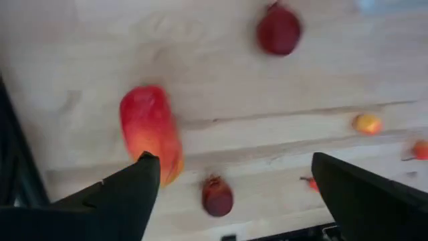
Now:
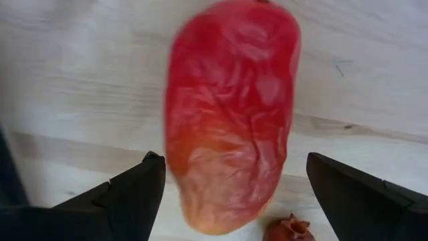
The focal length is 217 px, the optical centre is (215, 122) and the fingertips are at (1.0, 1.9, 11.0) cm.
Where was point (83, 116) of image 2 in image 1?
[84, 148]
